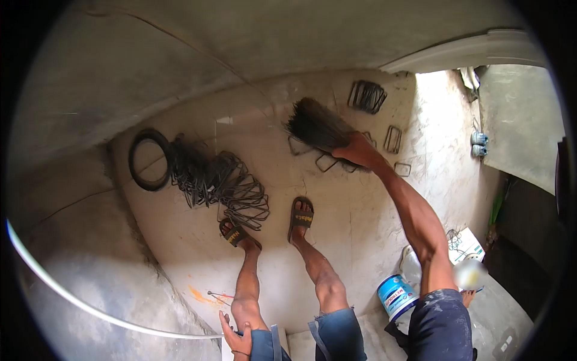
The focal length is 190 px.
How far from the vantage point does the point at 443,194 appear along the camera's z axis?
1061 millimetres

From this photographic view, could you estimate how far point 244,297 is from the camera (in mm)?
533

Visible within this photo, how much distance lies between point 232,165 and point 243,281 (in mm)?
507

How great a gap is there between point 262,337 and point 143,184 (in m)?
0.921

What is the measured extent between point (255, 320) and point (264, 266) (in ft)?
1.875

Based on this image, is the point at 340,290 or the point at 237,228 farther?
the point at 237,228

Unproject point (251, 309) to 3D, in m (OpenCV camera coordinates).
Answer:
(-0.119, 0.406, 0.494)

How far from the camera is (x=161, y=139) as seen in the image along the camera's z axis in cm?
74.4

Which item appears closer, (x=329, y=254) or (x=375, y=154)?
(x=375, y=154)

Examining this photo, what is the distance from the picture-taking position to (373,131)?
0.858 metres

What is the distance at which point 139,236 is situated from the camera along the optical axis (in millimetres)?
845

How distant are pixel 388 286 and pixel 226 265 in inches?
48.79

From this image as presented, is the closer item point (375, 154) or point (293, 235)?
point (375, 154)

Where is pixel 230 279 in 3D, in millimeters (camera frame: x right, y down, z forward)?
(-380, 621, 1048)

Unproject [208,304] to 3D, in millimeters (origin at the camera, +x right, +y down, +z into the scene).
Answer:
(-634, 956, 1138)

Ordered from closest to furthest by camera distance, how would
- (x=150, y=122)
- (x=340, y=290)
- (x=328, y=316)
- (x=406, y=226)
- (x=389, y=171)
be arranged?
(x=406, y=226) → (x=389, y=171) → (x=328, y=316) → (x=340, y=290) → (x=150, y=122)

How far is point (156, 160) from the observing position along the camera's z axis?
75.2cm

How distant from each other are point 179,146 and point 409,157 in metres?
1.236

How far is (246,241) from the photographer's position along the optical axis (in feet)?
2.904

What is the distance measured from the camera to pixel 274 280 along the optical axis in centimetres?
105.3

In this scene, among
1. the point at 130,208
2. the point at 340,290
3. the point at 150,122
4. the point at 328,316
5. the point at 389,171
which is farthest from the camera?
the point at 130,208

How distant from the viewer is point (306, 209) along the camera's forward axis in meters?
0.912

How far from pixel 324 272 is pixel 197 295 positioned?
110.0 cm
